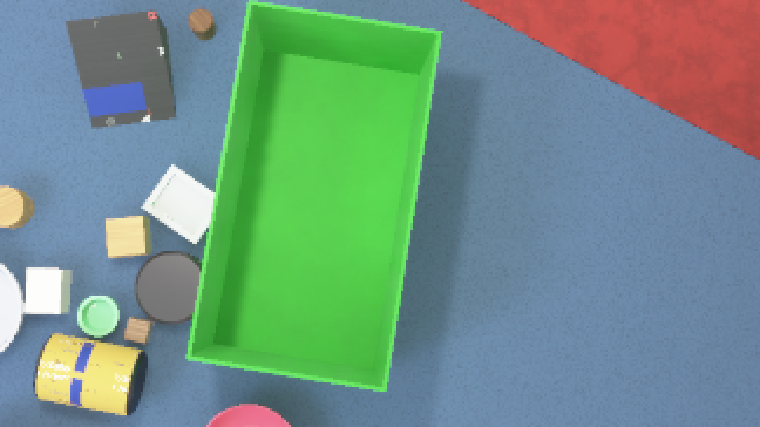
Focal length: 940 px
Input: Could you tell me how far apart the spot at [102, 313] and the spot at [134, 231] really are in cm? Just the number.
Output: 11.2
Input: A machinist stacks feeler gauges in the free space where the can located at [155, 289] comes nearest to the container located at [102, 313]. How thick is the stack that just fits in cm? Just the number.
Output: 2.6
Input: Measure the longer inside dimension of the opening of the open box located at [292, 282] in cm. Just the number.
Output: 35.4
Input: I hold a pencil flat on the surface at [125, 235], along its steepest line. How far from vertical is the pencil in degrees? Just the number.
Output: 90
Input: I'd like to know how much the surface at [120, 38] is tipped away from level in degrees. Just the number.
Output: 35
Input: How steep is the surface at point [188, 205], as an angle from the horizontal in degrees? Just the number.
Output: 1
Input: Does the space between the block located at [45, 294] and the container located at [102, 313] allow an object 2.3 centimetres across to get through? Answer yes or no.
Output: No.
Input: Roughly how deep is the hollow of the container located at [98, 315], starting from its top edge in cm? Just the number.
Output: 1.7
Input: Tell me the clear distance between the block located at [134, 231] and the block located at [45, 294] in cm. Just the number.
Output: 5.4
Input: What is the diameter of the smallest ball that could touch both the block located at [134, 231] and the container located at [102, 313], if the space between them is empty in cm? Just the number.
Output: 4.5
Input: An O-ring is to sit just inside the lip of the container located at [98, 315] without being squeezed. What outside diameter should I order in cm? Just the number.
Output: 3.8
